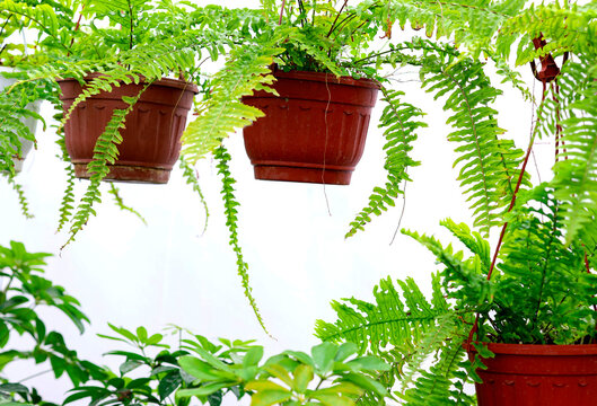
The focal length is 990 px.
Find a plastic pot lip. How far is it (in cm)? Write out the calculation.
Location: (141, 80)
Edge pixels: (56, 79), (198, 88)
Size in pixels = sqrt((198 - 56)^2 + (88 - 79)^2) = 142 px
Actual size ≈ 25.0 cm
Distance from the camera = focal length * actual size / size in pixels = 990 * 25.0 / 142 = 174.3 cm
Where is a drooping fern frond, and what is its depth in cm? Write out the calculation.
Location: (234, 224)
Edge pixels: (218, 148), (268, 333)
Size in pixels = sqrt((268 - 218)^2 + (333 - 148)^2) = 192 px
Actual size ≈ 33.1 cm
Distance from the camera = focal length * actual size / size in pixels = 990 * 33.1 / 192 = 170.7 cm
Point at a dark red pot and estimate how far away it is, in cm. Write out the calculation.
Location: (139, 132)
Edge pixels: (64, 130), (185, 124)
Size in pixels = sqrt((185 - 64)^2 + (130 - 124)^2) = 121 px
Actual size ≈ 21.5 cm
Distance from the camera = focal length * actual size / size in pixels = 990 * 21.5 / 121 = 175.9 cm
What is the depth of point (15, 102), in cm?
171.6
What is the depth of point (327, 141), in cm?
167.6
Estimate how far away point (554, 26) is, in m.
1.374
